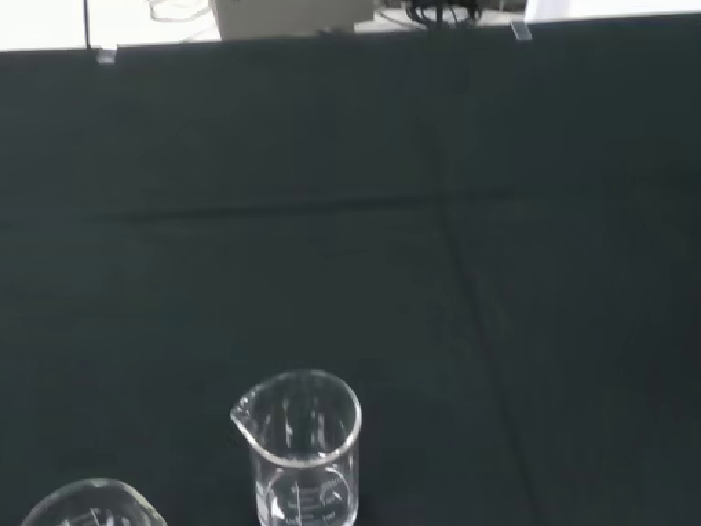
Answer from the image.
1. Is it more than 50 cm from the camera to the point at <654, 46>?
yes
